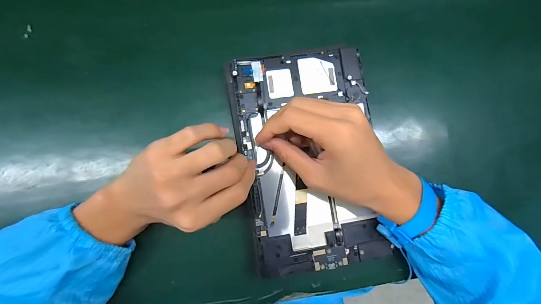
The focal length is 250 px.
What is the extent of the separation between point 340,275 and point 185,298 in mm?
181

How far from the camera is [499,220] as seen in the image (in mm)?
251

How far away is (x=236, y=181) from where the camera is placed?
0.22m

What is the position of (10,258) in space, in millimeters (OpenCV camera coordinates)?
(-215, 88, 208)

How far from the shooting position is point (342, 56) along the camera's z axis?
29.0 cm

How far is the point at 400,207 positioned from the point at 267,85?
18.5 centimetres

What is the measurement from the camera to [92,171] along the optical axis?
281 millimetres

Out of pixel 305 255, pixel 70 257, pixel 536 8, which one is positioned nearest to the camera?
pixel 70 257

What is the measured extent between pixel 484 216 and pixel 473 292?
0.07 meters

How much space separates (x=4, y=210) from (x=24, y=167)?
0.179ft

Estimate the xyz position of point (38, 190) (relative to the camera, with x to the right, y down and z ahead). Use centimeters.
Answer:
(-25.8, 4.2, 27.9)

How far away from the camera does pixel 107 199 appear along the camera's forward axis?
0.23m

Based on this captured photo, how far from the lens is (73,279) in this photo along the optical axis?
0.732ft

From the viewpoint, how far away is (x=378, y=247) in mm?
279

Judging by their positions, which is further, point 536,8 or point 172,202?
point 536,8

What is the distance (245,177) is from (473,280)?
0.798 feet

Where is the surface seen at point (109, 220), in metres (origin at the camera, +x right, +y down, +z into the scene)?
(-0.149, 0.064, 0.234)

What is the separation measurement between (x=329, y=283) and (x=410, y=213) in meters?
0.13

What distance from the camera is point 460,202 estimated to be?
253 millimetres

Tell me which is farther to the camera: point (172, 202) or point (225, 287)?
point (225, 287)

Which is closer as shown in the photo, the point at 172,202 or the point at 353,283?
the point at 172,202

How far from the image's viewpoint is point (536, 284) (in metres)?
0.25

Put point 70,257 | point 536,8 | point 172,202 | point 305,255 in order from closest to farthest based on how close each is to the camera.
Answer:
point 172,202 → point 70,257 → point 305,255 → point 536,8
